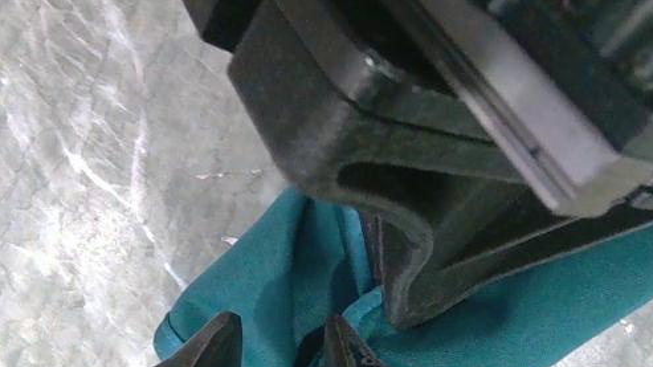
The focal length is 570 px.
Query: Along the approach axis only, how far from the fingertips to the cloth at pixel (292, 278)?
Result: about 1.7 centimetres
